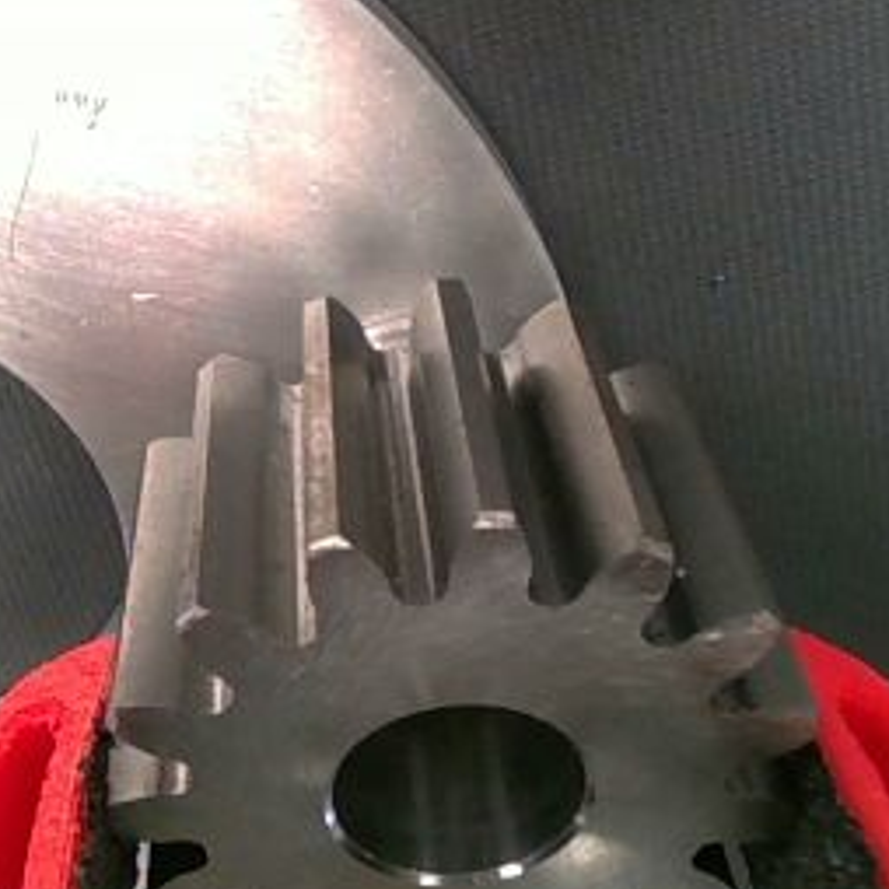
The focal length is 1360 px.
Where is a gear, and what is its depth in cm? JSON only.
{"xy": [463, 691], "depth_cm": 7.6}
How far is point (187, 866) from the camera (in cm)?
8.4
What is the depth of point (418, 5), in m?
0.11
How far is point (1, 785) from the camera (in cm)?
8.0
